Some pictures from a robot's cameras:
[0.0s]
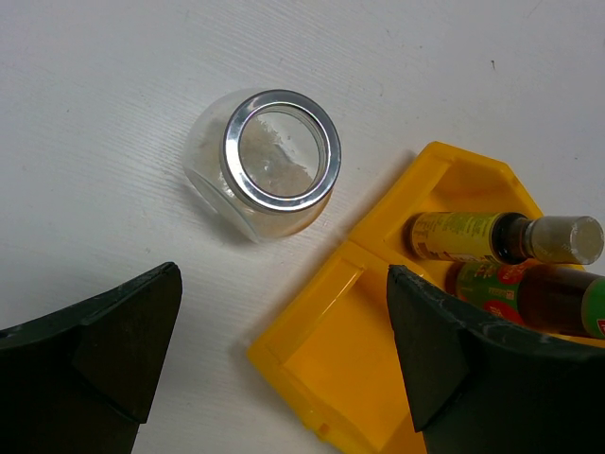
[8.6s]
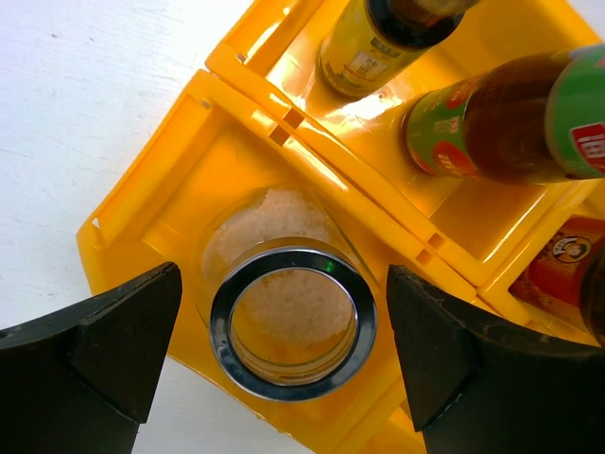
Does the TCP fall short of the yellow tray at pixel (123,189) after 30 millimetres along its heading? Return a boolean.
true
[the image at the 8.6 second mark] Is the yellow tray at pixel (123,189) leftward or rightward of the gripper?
left
